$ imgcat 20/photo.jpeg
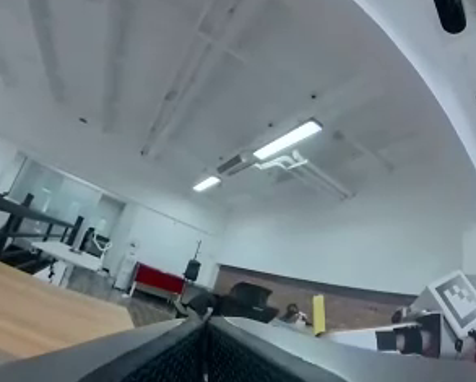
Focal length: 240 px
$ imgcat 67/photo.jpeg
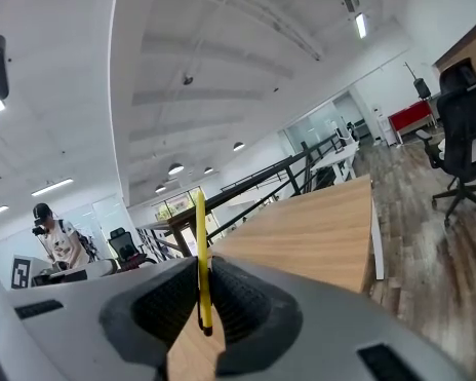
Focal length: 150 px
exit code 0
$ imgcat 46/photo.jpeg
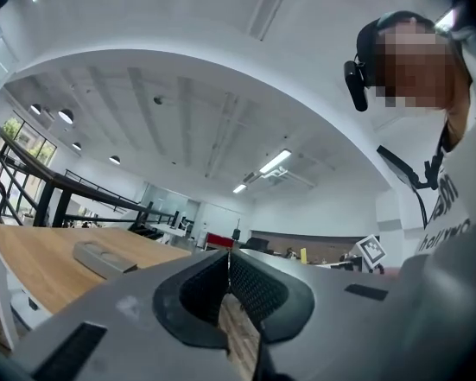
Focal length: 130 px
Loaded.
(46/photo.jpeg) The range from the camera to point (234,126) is 9.9 ft.
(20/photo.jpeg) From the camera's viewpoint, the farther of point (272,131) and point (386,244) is point (272,131).
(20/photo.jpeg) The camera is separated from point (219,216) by 19.9 ft.
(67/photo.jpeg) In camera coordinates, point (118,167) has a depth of 7.4 ft.
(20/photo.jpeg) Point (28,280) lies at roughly 2.5 ft from the camera.
